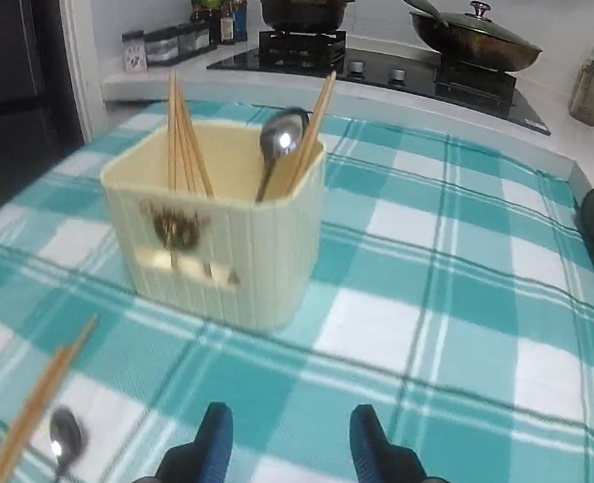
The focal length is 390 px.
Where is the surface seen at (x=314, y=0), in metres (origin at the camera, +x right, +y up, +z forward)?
(0.042, 0.568, 0.779)

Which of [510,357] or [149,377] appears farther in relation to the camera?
[510,357]

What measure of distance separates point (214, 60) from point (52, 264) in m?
0.73

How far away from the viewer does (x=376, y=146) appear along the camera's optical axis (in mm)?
610

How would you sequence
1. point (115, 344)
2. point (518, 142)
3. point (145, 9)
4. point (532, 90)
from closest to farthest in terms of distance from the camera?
point (115, 344), point (518, 142), point (145, 9), point (532, 90)

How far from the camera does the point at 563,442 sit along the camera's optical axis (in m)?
0.23

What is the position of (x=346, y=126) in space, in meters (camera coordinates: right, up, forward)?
(0.086, 0.205, 0.662)

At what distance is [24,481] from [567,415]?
1.432ft

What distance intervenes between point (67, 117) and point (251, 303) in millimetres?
826

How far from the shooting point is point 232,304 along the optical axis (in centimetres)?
29.6

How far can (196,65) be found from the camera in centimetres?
86.1

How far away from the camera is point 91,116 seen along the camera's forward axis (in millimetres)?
806

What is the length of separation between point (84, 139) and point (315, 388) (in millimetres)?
860

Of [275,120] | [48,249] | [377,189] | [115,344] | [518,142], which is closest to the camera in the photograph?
[115,344]

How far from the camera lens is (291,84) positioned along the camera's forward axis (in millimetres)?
701

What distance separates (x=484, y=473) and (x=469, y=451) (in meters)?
0.02

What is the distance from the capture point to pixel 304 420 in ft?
0.82

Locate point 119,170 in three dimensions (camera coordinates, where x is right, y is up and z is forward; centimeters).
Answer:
(-14.4, 6.3, 29.5)

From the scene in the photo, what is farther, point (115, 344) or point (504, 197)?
point (504, 197)

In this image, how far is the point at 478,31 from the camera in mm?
641

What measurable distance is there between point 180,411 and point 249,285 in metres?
0.10

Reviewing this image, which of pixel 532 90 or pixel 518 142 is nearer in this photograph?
pixel 518 142

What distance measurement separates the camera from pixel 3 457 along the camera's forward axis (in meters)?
0.20
